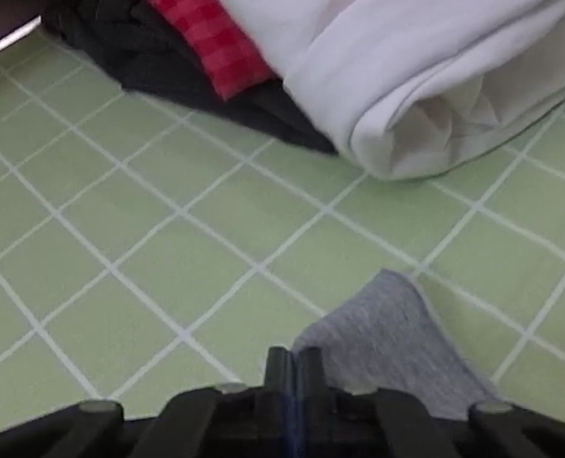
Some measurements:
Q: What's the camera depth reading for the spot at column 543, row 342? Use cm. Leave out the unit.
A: 19.6
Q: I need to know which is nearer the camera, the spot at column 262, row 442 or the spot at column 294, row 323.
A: spot at column 262, row 442
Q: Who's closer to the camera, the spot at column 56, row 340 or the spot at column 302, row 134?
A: spot at column 56, row 340
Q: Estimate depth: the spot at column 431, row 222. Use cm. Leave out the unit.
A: 23.7
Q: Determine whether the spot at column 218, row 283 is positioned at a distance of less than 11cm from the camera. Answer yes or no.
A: No
